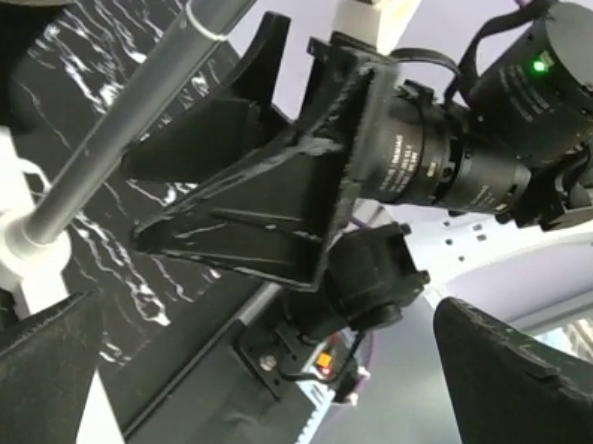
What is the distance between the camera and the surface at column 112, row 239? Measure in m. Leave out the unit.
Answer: 0.492
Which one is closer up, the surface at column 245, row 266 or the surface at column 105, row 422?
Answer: surface at column 245, row 266
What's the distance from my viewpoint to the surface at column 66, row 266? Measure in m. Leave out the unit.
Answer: 0.448
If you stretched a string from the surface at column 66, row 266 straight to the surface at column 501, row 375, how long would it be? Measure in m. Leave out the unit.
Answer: 0.403
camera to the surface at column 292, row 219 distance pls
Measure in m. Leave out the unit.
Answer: 0.251
